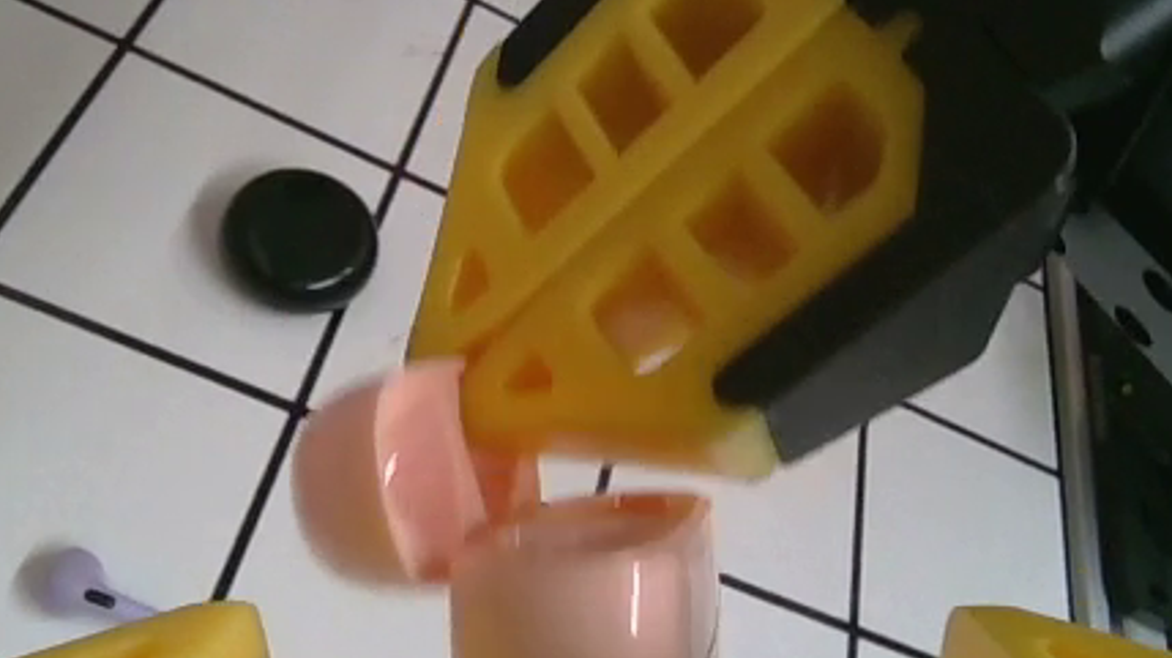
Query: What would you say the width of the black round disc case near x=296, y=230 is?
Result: 46 mm, roughly.
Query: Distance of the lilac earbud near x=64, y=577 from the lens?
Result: Estimated at 268 mm.
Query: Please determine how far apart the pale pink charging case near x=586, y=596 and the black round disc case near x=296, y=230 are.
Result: About 265 mm.
